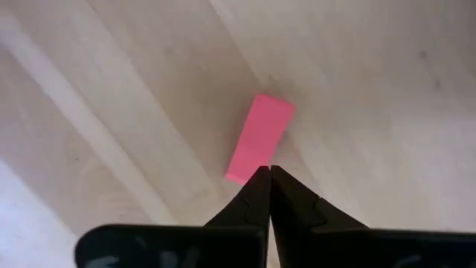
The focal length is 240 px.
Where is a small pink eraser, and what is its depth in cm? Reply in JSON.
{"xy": [270, 115], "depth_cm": 12.1}
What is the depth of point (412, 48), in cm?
11.5
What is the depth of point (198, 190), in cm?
13.4
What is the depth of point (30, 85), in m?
0.119
